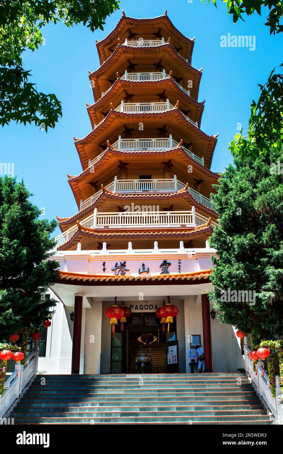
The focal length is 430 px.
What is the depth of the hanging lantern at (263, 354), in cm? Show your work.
Endpoints: (256, 353), (269, 353)
True size ≈ 30.1 cm
Size in the image = 269 − 256 = 13 px
Depth = focal length × true size / size in the image = 430 × 30.1 / 13 = 995.6 cm
